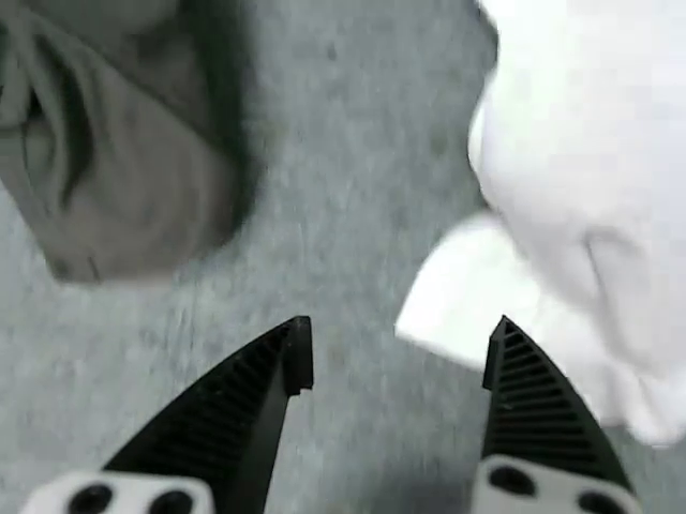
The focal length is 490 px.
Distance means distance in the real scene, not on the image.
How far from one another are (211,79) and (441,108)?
0.095 meters

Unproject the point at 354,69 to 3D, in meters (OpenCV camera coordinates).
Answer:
(0.010, -0.074, 0.198)

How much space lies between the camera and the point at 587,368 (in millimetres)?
197

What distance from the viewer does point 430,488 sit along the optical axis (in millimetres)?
241

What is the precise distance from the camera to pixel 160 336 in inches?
9.13

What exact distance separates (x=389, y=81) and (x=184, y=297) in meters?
0.131

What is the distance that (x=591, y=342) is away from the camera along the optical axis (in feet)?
0.641

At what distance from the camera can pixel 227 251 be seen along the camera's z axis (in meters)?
0.220

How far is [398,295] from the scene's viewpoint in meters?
0.224

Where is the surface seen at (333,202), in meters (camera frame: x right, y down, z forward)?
(0.002, -0.021, 0.215)

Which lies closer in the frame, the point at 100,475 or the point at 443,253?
the point at 100,475

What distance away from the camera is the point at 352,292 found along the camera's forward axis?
22.4 centimetres

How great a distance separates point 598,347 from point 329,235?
0.387 feet

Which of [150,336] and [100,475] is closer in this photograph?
[100,475]

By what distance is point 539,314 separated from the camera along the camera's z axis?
0.676 feet

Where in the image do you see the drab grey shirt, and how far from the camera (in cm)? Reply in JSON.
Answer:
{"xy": [107, 161], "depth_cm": 16.8}

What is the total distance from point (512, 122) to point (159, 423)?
16.1cm
